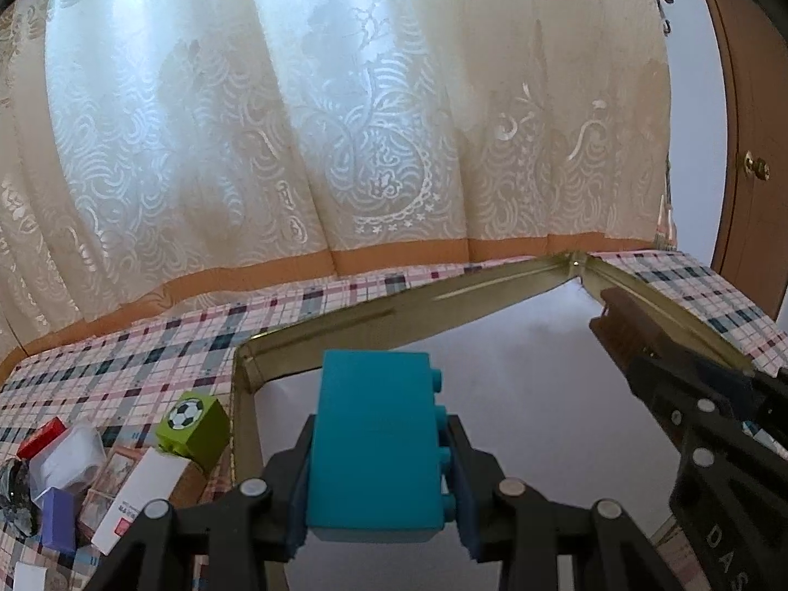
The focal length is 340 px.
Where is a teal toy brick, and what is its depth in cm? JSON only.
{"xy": [376, 442], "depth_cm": 9.5}
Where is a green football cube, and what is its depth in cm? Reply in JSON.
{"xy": [193, 423], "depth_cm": 16.9}
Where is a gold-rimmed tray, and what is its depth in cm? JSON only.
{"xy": [338, 327], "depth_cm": 21.4}
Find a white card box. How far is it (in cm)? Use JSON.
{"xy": [135, 502], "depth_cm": 12.8}
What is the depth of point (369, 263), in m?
0.357
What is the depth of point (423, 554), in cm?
12.3
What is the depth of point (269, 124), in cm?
24.2
